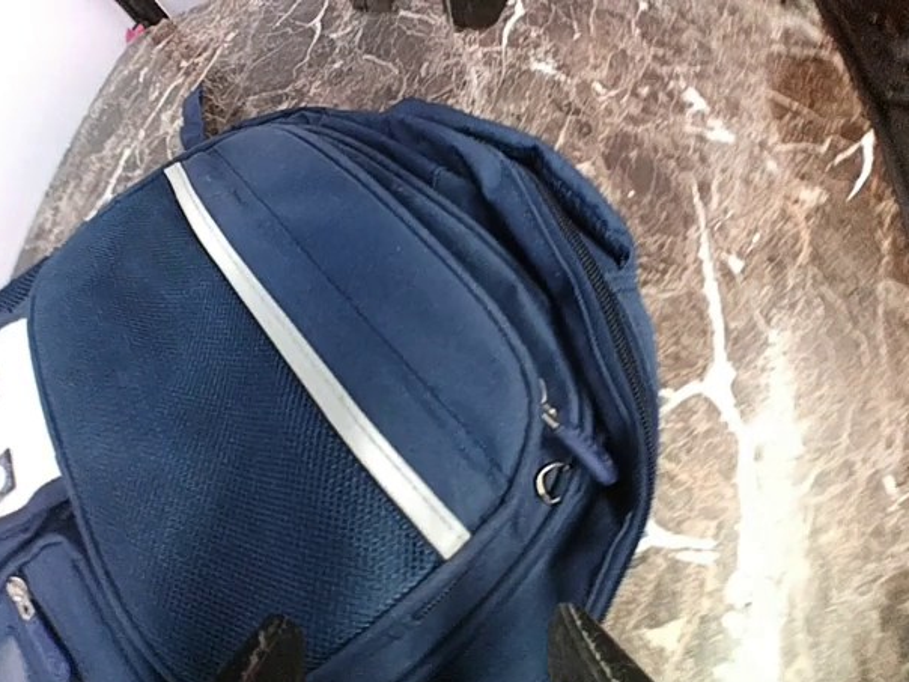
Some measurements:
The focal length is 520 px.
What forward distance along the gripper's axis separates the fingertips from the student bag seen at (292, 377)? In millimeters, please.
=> About 78mm along the axis.
